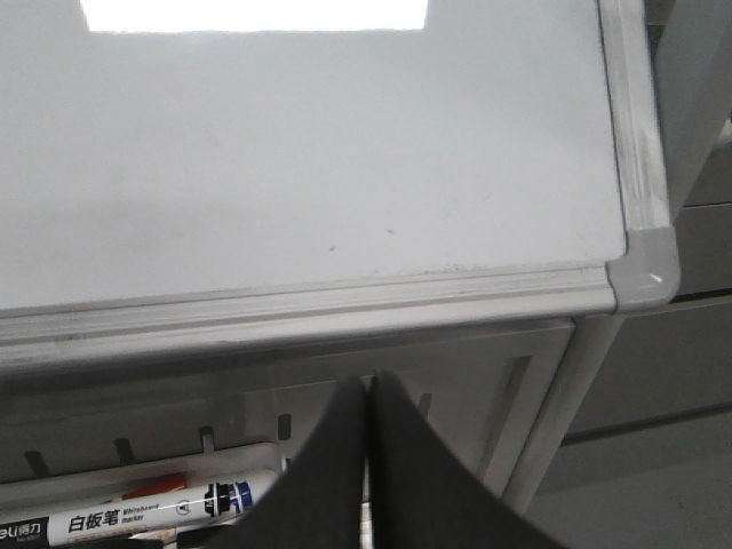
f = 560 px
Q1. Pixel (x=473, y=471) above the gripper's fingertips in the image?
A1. No.

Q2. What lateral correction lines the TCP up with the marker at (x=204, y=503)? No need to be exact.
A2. 3 in to the left, approximately.

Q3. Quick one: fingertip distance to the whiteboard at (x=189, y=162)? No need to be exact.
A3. 5 in in a straight line.

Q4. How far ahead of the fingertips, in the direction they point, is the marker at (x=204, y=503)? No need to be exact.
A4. About 5 in along the axis.

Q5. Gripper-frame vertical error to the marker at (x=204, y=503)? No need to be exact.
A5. I'd say 6 in down.

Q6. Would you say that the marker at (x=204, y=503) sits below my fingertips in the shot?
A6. Yes.

